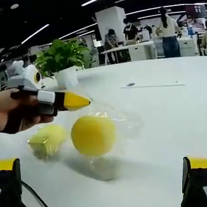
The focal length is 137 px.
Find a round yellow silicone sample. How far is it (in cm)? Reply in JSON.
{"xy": [93, 135], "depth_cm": 24.1}
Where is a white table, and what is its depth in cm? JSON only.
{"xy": [205, 115], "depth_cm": 28.5}
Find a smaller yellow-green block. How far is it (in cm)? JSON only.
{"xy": [47, 138], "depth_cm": 32.0}
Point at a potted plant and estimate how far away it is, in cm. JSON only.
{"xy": [63, 56], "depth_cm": 78.0}
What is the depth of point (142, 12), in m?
5.187
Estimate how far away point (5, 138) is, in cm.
45.9
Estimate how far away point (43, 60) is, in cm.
78.8
